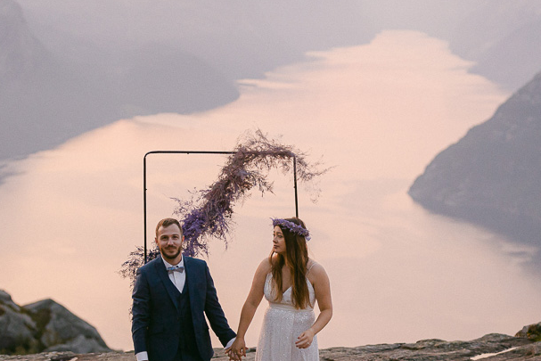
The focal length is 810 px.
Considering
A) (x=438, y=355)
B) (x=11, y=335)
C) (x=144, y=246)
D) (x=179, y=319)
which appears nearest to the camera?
(x=179, y=319)

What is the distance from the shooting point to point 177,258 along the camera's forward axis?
8097 mm

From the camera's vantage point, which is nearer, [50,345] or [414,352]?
[414,352]

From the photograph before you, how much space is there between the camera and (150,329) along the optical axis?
811 centimetres

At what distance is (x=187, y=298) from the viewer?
8.16m

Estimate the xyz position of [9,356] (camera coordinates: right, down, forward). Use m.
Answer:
(-5.05, 3.41, 15.60)

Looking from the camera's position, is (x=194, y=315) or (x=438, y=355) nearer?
(x=194, y=315)

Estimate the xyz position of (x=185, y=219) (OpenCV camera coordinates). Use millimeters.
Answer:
(-1153, 534, 10976)

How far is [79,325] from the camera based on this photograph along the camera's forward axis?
27265 millimetres

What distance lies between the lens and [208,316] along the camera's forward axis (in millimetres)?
8292

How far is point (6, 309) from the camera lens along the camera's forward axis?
81.0ft

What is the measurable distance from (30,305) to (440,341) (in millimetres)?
16828

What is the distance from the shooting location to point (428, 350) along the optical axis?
14520mm

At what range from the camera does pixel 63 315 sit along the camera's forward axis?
26931 millimetres

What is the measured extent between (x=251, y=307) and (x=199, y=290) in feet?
1.95

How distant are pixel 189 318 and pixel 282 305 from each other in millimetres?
960

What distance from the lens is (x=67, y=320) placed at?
26.8 meters

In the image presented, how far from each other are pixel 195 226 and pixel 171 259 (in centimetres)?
281

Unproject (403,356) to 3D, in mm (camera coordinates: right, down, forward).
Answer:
(2281, 3032, 13900)

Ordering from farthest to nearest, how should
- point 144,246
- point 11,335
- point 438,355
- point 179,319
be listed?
point 11,335
point 438,355
point 144,246
point 179,319

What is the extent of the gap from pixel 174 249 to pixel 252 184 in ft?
10.0

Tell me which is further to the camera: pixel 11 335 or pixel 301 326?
pixel 11 335

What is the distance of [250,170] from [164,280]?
123 inches
